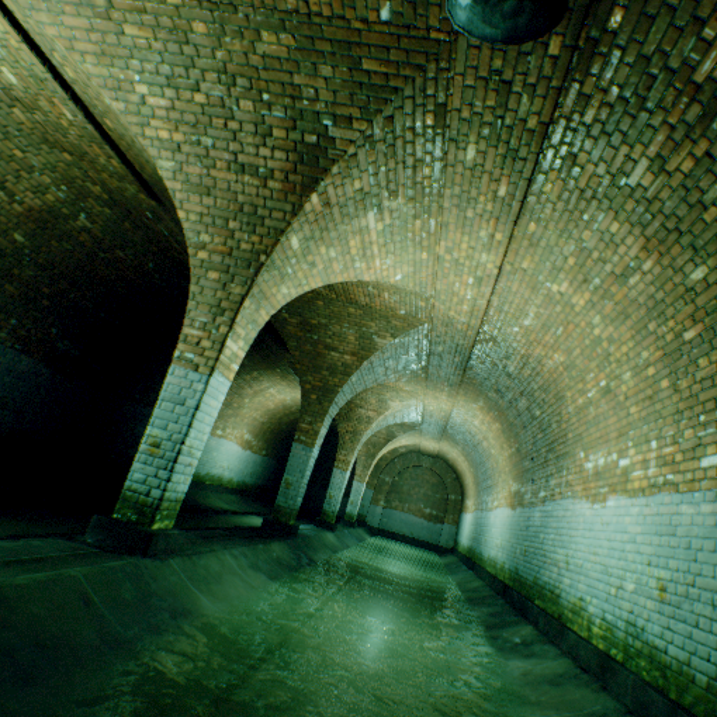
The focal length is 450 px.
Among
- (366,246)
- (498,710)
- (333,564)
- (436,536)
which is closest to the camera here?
(498,710)

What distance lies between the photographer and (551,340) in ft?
21.0

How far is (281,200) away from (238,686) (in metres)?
4.23

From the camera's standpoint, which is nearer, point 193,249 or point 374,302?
point 193,249

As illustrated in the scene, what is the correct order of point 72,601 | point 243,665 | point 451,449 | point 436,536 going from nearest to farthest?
point 72,601 < point 243,665 < point 451,449 < point 436,536

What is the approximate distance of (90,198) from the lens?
24.0 feet

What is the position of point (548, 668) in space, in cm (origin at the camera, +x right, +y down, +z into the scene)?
(206, 334, 457)

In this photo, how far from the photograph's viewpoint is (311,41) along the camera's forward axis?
3.80m

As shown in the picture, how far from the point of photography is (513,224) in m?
4.92

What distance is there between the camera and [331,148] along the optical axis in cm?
434

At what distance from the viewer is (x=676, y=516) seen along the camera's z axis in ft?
12.0

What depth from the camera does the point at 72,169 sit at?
6.75 meters

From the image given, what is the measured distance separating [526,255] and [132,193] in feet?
18.2

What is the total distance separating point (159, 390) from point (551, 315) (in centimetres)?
1017

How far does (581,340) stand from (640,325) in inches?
48.7

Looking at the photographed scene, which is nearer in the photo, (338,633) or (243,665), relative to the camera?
(243,665)

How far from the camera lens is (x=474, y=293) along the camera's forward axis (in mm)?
6511

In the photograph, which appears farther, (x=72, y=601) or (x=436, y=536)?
(x=436, y=536)

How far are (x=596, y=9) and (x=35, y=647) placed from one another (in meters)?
5.08

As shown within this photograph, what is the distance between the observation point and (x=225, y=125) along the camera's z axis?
4.53m

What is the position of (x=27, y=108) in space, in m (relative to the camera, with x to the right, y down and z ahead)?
(-3.86, -2.91, 5.68)

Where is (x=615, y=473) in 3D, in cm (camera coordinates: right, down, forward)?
(304, 136, 508)

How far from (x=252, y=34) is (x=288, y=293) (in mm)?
2525
